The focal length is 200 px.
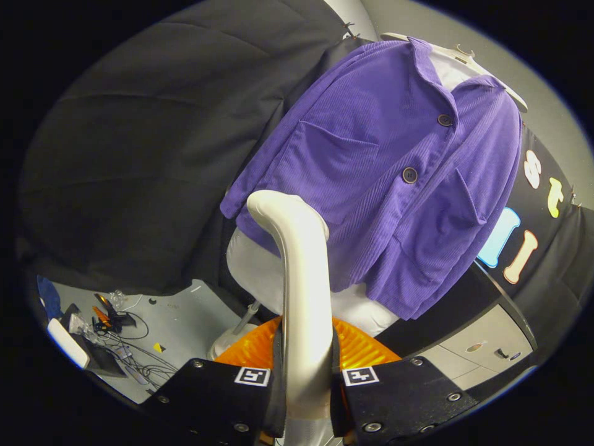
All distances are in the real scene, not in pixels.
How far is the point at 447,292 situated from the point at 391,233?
277 mm

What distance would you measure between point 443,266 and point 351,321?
16.0 cm

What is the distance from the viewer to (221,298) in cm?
114.1

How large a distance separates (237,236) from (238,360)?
0.832 feet

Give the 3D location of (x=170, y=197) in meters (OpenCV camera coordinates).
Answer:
(-0.501, -0.121, 0.687)

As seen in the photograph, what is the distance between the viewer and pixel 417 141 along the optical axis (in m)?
0.214

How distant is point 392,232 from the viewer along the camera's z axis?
0.205m

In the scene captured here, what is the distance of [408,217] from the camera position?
20.9 centimetres

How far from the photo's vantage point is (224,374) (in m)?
0.057

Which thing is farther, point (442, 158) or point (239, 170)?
point (239, 170)

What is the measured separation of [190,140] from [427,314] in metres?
0.905

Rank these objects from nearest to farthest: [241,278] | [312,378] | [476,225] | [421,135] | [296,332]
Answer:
[312,378], [296,332], [476,225], [421,135], [241,278]

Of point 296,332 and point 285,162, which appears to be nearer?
point 296,332

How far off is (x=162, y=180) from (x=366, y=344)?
81.7 centimetres

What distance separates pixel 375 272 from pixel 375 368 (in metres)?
0.181

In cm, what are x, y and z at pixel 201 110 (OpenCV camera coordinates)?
(-34.4, -46.0, 55.6)

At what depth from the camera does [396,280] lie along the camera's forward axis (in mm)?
235

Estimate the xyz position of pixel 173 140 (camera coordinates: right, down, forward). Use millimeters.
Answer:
(-443, -342, 570)

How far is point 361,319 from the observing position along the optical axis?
0.255 m

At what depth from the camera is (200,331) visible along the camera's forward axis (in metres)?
0.911

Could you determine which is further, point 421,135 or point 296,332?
point 421,135

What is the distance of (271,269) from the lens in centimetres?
29.6

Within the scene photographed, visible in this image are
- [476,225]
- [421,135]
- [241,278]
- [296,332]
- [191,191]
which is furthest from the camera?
[191,191]
